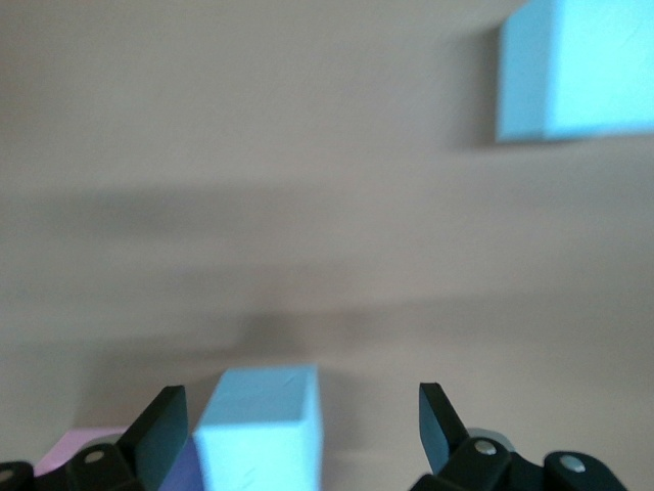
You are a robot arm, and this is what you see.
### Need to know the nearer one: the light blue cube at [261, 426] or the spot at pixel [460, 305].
the light blue cube at [261, 426]

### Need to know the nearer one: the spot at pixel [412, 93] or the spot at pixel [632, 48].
the spot at pixel [632, 48]

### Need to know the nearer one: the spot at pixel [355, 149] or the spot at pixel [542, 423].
the spot at pixel [355, 149]

